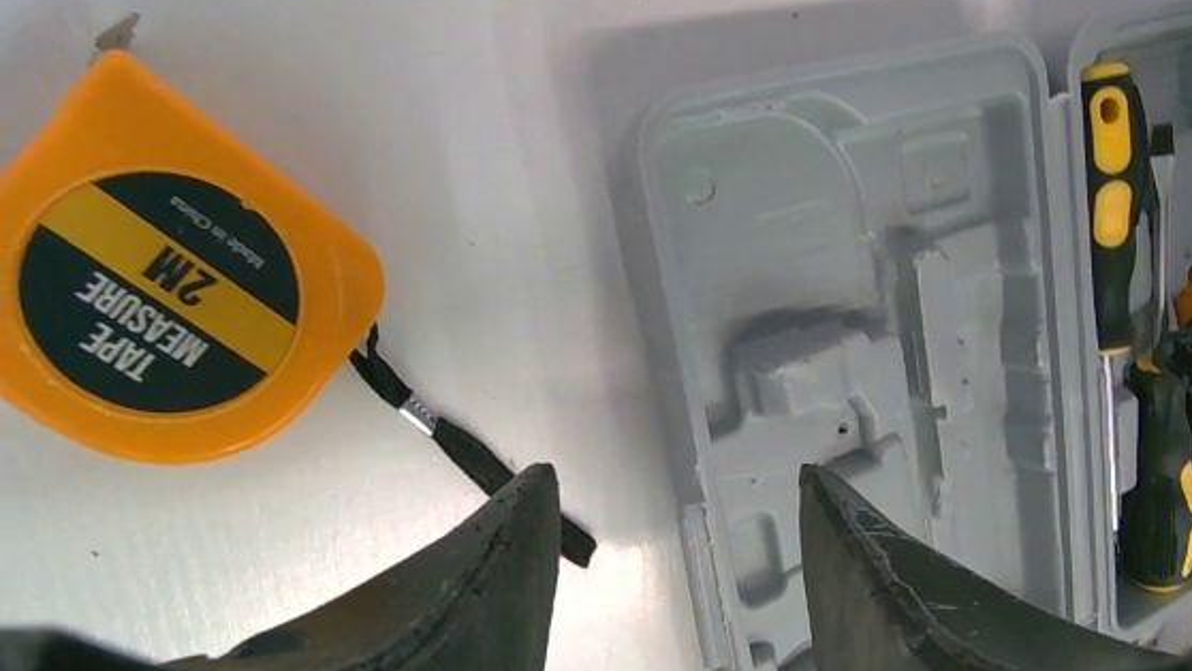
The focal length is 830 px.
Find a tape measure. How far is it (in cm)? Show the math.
Pixel: (186, 295)
Edge pixels: (49, 424), (259, 157)
Size in pixels = √((259 - 49)² + (424 - 157)²) = 340 px
Actual size ≈ 5.6 cm
Distance = focal length · actual size / size in pixels = 830 · 5.6 / 340 = 13.7 cm
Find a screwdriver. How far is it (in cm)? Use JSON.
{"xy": [1114, 110], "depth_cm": 22.9}
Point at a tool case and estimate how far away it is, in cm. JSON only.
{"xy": [866, 291], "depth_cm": 22.1}
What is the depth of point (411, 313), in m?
0.18
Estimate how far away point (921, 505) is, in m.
0.24
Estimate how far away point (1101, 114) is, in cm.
23.2
